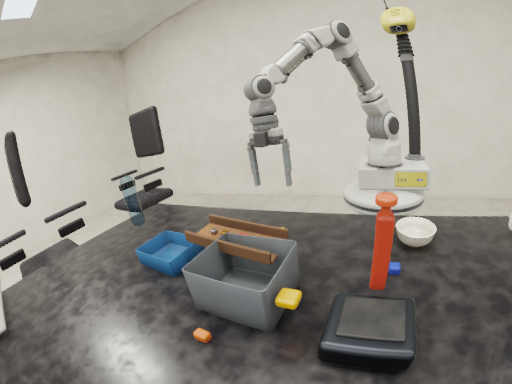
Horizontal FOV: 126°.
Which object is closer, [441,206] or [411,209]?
[411,209]

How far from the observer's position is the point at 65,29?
6.930 ft

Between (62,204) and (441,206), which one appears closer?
(441,206)

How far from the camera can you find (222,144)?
351.7cm

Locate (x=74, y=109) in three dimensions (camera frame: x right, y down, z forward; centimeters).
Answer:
(-335.9, -152.7, 320.7)

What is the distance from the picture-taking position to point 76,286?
19.52 inches

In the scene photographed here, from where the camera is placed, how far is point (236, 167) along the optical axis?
3544 mm

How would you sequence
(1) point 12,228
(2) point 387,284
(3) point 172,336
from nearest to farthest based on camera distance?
(3) point 172,336 → (2) point 387,284 → (1) point 12,228

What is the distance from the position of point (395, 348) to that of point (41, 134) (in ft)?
15.44

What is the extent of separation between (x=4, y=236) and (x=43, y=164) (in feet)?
4.64

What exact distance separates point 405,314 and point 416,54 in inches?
113.65

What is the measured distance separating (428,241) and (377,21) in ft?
9.12

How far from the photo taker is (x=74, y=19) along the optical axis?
199.8 centimetres

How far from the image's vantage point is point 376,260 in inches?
11.59

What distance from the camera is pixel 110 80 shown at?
380.3 cm

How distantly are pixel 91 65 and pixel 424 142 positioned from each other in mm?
5715

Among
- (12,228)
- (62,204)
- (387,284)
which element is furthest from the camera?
(62,204)

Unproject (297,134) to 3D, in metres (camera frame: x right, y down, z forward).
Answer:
(0.539, -0.746, 2.933)

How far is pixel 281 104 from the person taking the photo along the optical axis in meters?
2.88

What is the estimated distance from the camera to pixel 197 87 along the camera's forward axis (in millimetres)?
3364

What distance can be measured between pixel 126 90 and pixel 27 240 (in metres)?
3.58

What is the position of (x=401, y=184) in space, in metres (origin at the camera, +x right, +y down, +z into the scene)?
(0.510, -0.026, 0.708)

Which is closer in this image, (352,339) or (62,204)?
(352,339)
